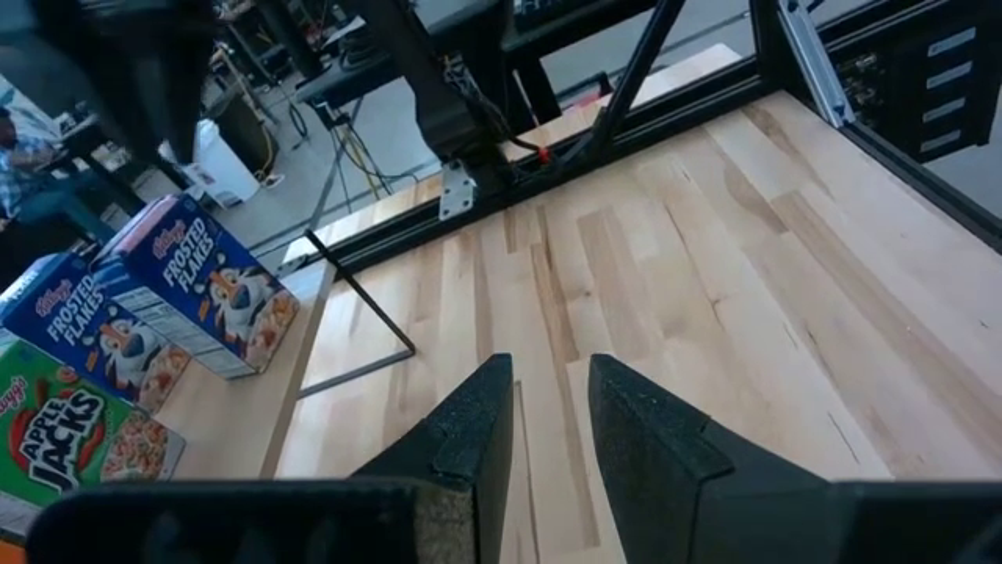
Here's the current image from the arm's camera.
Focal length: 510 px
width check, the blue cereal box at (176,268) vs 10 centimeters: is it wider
no

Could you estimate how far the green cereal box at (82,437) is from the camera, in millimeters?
approx. 295 millimeters

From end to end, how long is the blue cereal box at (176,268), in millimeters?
approx. 127 millimeters

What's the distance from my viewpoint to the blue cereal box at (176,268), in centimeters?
approx. 33.1 centimeters

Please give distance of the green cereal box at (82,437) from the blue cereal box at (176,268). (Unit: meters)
approx. 0.112 meters

